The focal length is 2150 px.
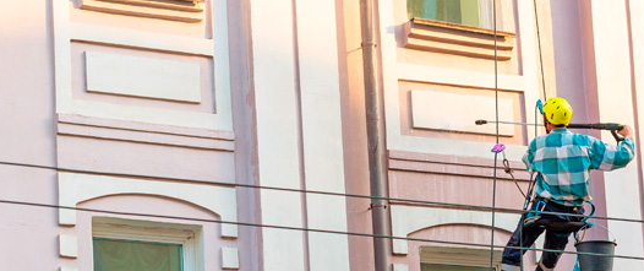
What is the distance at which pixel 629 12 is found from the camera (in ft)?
60.2

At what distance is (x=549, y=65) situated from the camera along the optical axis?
18.0 metres

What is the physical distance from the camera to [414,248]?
55.3ft

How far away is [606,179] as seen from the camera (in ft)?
58.3

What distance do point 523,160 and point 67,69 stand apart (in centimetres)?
354

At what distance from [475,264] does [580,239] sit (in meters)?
1.32

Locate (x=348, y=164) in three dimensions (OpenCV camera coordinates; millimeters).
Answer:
(205, 229, 16763)

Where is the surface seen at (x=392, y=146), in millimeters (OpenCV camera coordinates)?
(556, 87, 16946)

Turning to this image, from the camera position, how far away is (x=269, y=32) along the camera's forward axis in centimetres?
1668

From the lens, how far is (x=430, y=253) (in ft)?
56.2

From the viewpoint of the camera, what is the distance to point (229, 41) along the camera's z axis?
16.7 meters

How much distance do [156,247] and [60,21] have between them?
183 cm

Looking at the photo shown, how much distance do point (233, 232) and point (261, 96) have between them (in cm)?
107

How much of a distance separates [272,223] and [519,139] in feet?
8.25

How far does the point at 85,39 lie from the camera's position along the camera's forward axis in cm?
1600

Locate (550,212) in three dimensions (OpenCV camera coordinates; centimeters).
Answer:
(168, 57, 1582)

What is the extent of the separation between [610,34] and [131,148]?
4551 millimetres

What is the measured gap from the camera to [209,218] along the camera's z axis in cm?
1617
